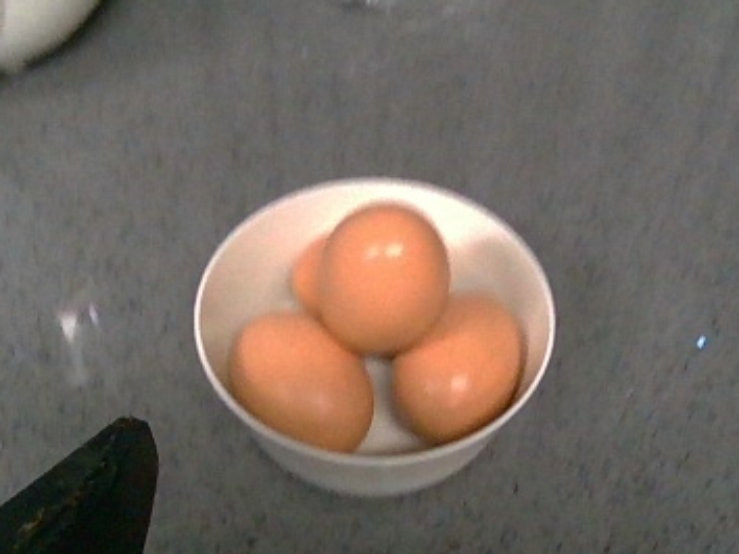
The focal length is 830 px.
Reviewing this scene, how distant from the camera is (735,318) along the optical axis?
33.2 cm

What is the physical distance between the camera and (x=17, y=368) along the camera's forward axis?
311 millimetres

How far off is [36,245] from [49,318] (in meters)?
0.042

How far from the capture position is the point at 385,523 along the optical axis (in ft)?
0.894

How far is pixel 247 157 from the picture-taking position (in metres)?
0.392

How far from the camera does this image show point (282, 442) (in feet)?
0.786

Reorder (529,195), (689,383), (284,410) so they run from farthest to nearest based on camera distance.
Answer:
1. (529,195)
2. (689,383)
3. (284,410)

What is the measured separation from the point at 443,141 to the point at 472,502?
190mm

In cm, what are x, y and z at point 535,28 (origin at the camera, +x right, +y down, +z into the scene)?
(9.7, -14.5, 47.6)

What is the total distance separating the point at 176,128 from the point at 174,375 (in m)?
0.145

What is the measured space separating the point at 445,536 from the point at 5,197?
9.51 inches

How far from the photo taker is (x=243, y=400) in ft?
0.879

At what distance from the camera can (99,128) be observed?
1.322 feet

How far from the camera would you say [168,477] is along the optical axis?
0.927 feet

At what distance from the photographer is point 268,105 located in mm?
420

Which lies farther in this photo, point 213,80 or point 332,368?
point 213,80

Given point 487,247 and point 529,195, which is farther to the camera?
point 529,195

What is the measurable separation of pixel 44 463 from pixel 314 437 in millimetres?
97

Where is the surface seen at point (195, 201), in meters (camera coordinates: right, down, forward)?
(-0.077, -0.033, 0.372)

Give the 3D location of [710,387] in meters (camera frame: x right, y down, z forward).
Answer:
(0.130, 0.042, 0.309)

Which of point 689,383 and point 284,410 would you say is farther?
point 689,383

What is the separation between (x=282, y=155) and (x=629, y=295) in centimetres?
17.1

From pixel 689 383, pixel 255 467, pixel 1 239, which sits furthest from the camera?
pixel 1 239
